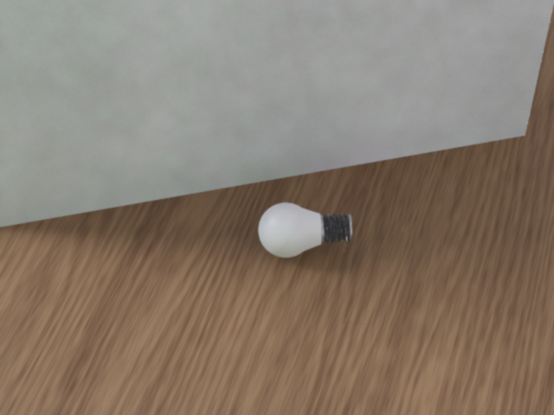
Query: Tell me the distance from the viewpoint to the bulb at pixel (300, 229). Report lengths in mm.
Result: 514 mm
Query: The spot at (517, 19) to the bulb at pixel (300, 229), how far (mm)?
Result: 119 mm
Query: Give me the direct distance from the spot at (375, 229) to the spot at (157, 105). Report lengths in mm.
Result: 101 mm
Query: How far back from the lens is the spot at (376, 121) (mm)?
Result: 548 mm
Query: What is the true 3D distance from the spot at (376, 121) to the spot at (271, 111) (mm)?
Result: 47 mm
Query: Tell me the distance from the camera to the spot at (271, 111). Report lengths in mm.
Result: 528 mm
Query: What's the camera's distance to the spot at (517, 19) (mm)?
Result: 528 mm
